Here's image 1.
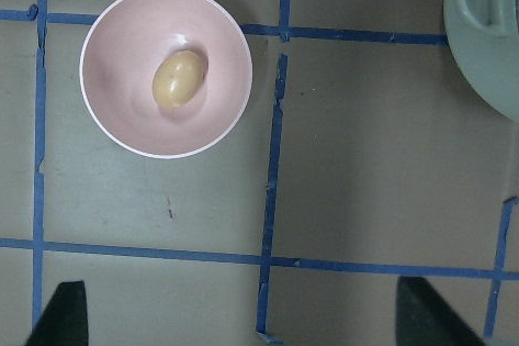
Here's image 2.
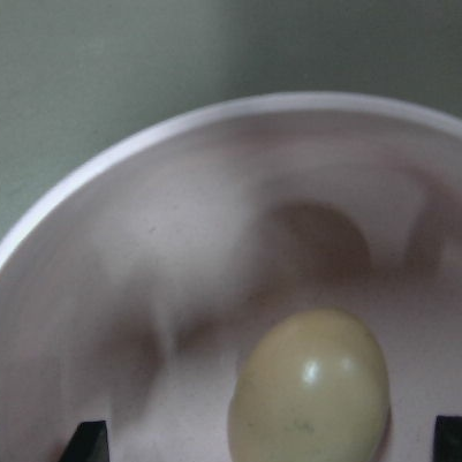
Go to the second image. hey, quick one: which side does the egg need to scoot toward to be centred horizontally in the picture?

left

